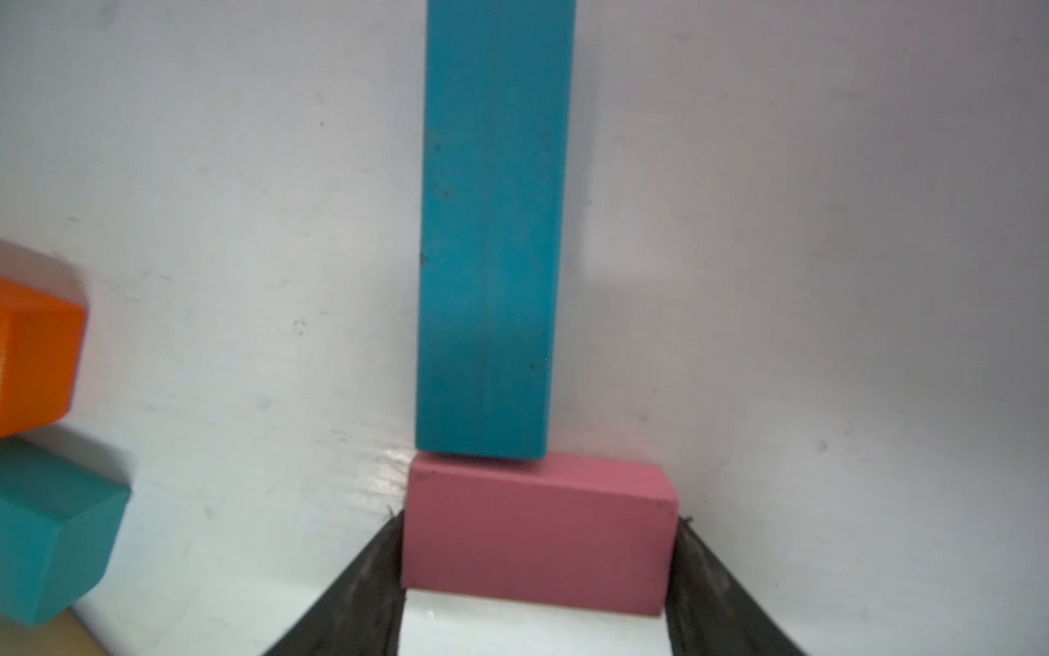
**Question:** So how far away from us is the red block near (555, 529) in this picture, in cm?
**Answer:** Roughly 8 cm

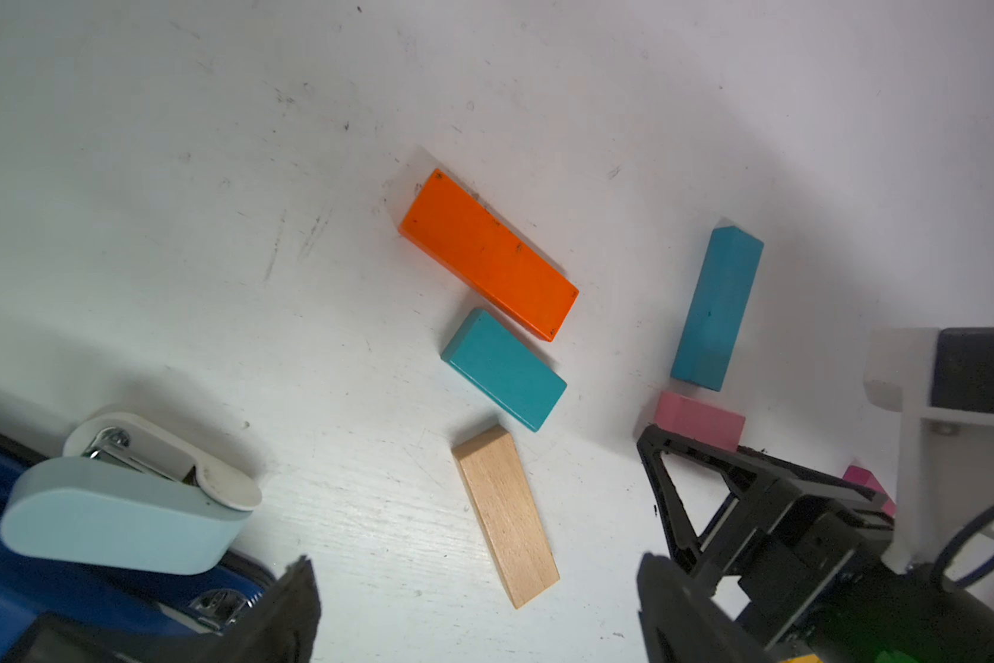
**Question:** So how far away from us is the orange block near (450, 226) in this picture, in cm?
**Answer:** Roughly 18 cm

